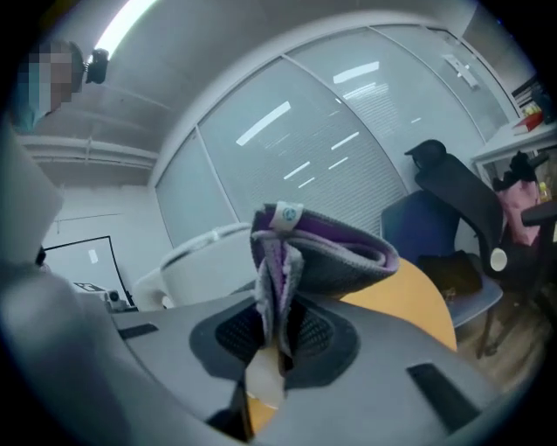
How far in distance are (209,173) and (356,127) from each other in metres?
1.164

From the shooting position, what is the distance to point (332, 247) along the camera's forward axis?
7.7 centimetres

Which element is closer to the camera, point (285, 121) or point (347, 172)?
point (347, 172)

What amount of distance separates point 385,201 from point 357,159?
0.958 feet

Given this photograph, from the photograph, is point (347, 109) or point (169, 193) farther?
point (169, 193)

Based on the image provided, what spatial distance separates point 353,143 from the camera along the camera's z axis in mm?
653

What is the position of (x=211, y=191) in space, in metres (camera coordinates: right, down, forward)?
(-0.570, -0.272, 1.042)

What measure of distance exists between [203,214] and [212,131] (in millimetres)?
772

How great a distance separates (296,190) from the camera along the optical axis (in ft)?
2.639

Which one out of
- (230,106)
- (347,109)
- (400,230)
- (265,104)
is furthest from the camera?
(230,106)

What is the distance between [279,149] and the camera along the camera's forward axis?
81.0cm

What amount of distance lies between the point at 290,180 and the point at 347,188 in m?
0.352

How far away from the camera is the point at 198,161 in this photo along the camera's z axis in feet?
3.531

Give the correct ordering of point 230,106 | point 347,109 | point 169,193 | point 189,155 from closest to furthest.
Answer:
1. point 347,109
2. point 230,106
3. point 189,155
4. point 169,193

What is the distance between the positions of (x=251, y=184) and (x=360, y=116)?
84.6 cm

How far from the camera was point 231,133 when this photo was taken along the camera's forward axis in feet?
3.041

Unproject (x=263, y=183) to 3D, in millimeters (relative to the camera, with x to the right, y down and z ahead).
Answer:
(-104, -271, 875)

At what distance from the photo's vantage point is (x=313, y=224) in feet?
0.266

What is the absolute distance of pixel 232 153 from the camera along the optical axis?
3.074 ft

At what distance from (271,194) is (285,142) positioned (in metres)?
0.365

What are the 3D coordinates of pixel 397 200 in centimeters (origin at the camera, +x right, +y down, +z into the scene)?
(68.4, -12.8, 59.9)

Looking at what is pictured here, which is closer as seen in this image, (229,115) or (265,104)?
(265,104)

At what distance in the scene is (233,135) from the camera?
0.923 metres
